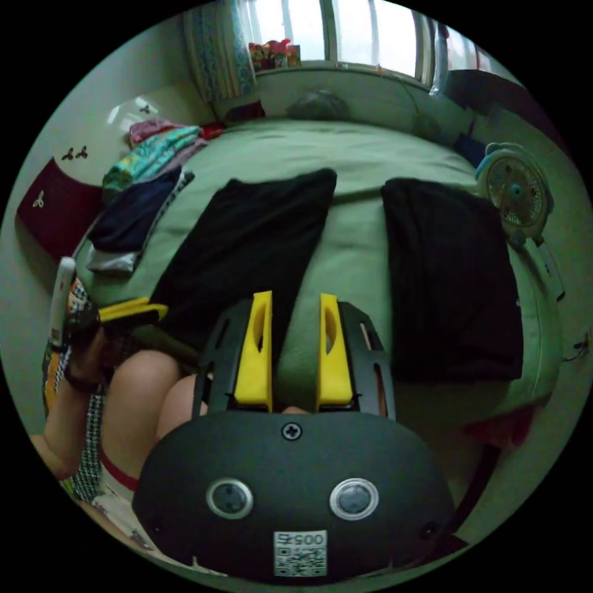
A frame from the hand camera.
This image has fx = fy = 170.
Going straight from the surface at (372, 189) to the surface at (442, 242) covers 22 centimeters.
Going straight from the surface at (417, 171) to the surface at (321, 255) covers 52 centimeters.
Going straight from the surface at (164, 228) to the surface at (441, 282) covers 58 centimeters.
The z-distance from the camera to the surface at (417, 171) is 40 centimeters.
The distance from the camera to the surface at (372, 189) comes out to 32 centimeters.
The surface at (164, 228) is more remote from the camera than the surface at (321, 255) by 7 centimeters.
The range from the camera to the surface at (403, 407) is 20 centimeters.
The distance from the camera to the surface at (442, 242) is 18 centimeters.
